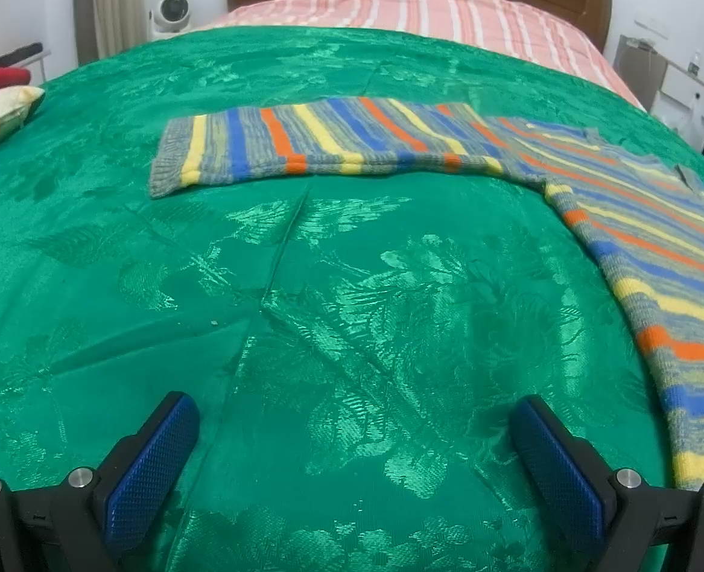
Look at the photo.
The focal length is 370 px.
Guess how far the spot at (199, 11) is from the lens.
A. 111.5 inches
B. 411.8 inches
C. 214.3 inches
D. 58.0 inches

D. 58.0 inches

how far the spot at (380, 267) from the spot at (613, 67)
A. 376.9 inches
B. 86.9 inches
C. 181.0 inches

B. 86.9 inches

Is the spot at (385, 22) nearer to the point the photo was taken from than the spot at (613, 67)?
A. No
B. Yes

B. Yes

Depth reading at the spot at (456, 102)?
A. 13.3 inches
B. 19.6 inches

A. 13.3 inches

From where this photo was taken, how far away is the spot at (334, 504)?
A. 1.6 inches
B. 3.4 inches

B. 3.4 inches

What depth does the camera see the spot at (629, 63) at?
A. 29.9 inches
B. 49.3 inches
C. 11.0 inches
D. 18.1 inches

B. 49.3 inches

